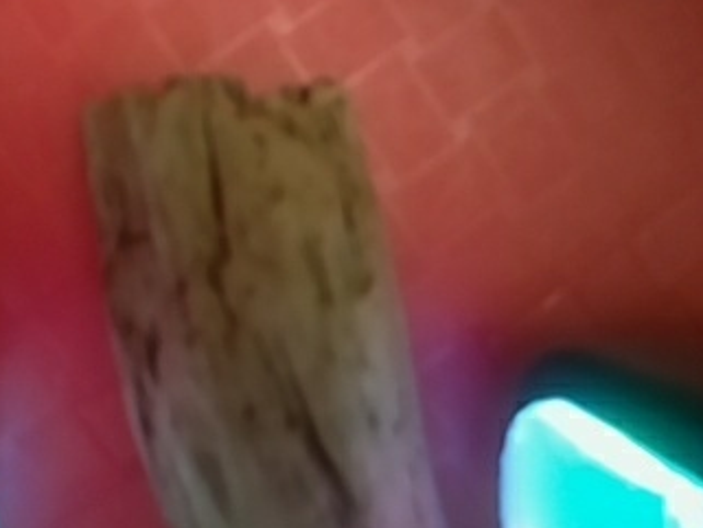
**Question:** So is the point at <463, 106> further from the camera than 3.5cm, would you say?
**Answer:** Yes.

**Question:** the camera and the point at <379, 23> more than 3.2cm apart?
**Answer:** Yes.

**Question:** the depth at the point at <469, 44>? Report lengths in cm. Number only.
**Answer:** 6.7

**Question:** Need depth of the point at <485, 134> from the camera. Report lengths in cm. Number only.
**Answer:** 6.8

**Question:** How far back from the lens is the point at <487, 257>? Report lengths in cm. Number only.
**Answer:** 7.0

**Question:** The point at <485, 134> to the point at <469, 44>, how far? Report lengths in cm. Number only.
**Answer:** 0.8

**Question:** For the log: distance between the point at <487, 257> and the point at <353, 75>? Report lengths in cm. Number only.
**Answer:** 2.1

**Question:** How much distance separates the camera from the point at <353, 75>? Report lengths in cm. Number only.
**Answer:** 6.5

